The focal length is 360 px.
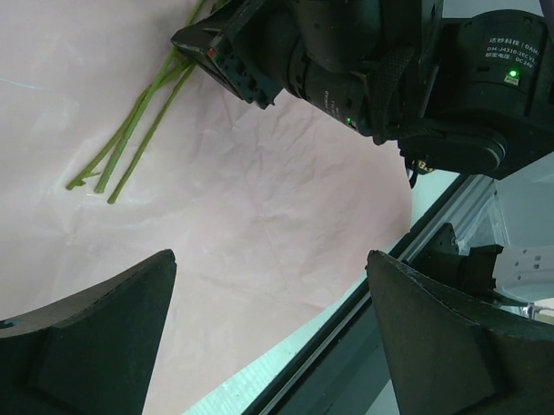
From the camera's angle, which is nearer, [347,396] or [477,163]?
[477,163]

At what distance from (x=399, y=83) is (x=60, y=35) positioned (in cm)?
25.6

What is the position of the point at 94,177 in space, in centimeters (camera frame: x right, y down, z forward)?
(-15.1, -2.5, 29.2)

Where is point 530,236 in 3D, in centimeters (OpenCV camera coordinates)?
(54.8, 6.3, 76.6)

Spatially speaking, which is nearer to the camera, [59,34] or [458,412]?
[458,412]

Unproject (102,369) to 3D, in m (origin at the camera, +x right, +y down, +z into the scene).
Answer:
(-0.044, 0.041, 0.087)

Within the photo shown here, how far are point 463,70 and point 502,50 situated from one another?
0.02 meters

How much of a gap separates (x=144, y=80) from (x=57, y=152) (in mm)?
96

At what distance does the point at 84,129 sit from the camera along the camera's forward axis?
0.941 ft

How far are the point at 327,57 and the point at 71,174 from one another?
0.22 meters

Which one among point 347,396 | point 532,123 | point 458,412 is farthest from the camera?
point 347,396

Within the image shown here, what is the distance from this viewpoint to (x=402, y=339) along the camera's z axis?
11.0cm

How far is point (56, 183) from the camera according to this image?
0.28 meters

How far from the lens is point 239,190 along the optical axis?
37.5 cm

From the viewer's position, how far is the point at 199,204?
0.35 meters

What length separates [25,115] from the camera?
263 mm

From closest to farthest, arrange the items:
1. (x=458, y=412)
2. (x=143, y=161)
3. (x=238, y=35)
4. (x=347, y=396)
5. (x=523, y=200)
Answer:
(x=458, y=412), (x=238, y=35), (x=143, y=161), (x=347, y=396), (x=523, y=200)

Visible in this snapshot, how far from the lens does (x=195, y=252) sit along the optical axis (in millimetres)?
346

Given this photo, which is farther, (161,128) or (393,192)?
(393,192)

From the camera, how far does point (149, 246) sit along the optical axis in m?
0.32

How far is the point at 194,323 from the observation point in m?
0.34

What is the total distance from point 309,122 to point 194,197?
0.17 meters

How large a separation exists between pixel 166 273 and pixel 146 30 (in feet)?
0.87
